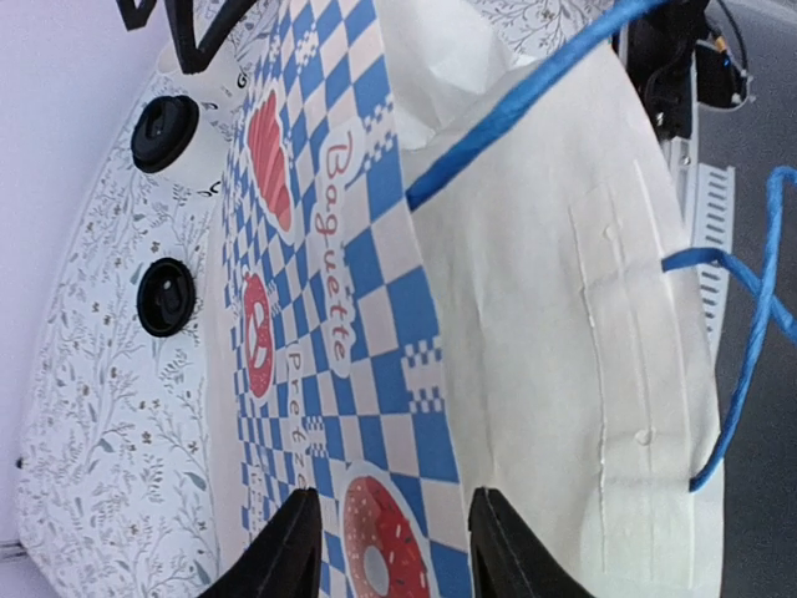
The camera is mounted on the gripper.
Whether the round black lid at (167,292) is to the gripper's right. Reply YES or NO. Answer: NO
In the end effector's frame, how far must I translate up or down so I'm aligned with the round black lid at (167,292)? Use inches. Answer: 4.1 in down
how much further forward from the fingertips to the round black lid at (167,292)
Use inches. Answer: Roughly 13.4 in
